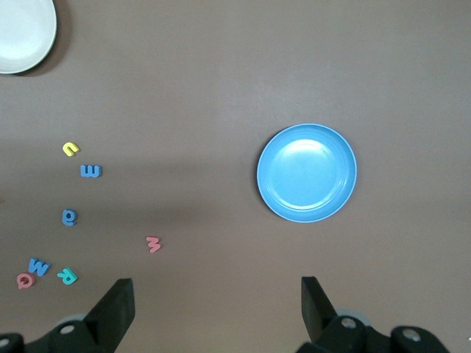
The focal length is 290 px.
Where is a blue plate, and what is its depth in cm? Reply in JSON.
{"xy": [306, 170], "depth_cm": 57.6}
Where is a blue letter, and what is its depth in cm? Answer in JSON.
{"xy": [87, 170], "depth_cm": 57.0}
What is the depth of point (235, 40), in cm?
53.7
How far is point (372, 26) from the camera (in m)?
0.537
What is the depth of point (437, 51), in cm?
54.6
